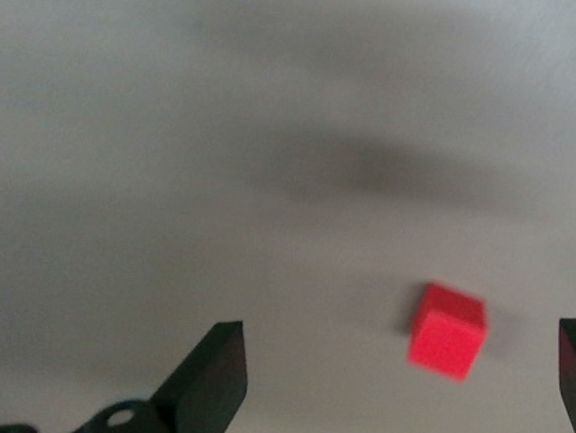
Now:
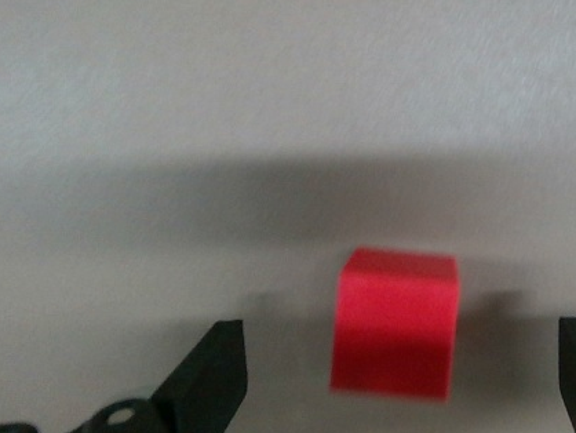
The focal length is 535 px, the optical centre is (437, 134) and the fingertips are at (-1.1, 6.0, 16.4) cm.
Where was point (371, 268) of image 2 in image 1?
[441, 307]
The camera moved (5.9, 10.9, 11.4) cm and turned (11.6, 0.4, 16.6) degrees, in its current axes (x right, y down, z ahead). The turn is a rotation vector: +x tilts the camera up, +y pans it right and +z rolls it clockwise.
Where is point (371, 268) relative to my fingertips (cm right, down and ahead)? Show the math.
In image 1: (441, 307)
Lens distortion: small
With the camera's turn undone = (441, 307) rotated by (-11.6, -0.4, -16.6) degrees = (508, 426)
Parallax in y = 426 - 268 = 158 px
Pixels from centre = 426 - 134 = 292 px
Depth = (focal length · move down - pixels from centre · move ahead) / parallax = (535 · 10.9 - 292 · 11.4) / 158 = (5831.5 - 3328.8) / 158 = 2502.7 / 158 = 15.8 cm
Right of the camera = (x - centre x) · depth / focal length = (371 - 437) · 15.8 / 535 = -1.9 cm
Down from the camera = (y - centre y) · depth / focal length = (268 - 134) · 15.8 / 535 = 4.0 cm
From the fingertips = (right, down, depth) - fingertips = (-1.9, 4.0, 15.8) - (-1.1, 6.0, 16.4) = (-0.8, -2.0, -0.6) cm
Between the fingers? no
